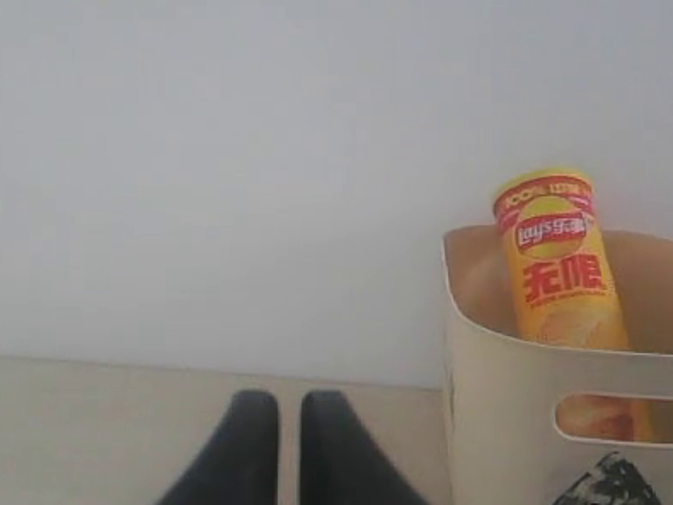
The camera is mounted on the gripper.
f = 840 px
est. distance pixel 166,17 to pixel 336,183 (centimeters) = 18.5
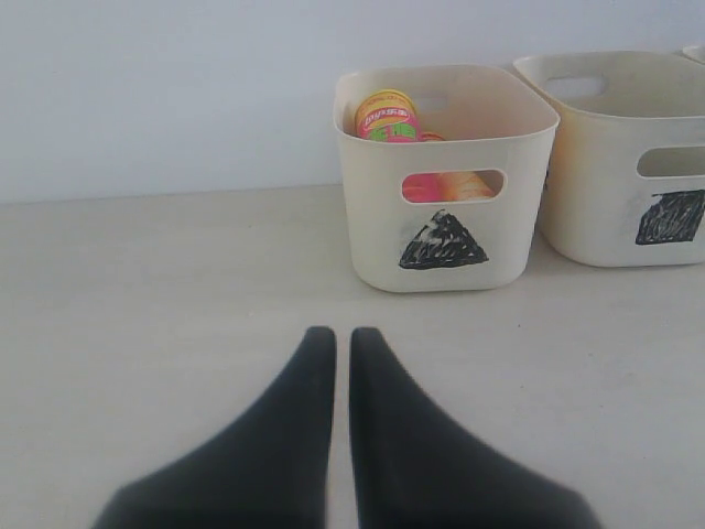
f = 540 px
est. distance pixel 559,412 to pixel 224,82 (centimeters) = 48.8
